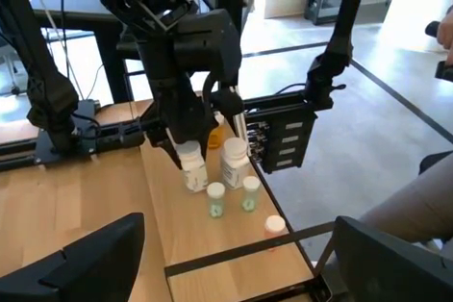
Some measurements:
Measured from the fingertips, the white bottle cap located at <215, 188> is 14 inches away.
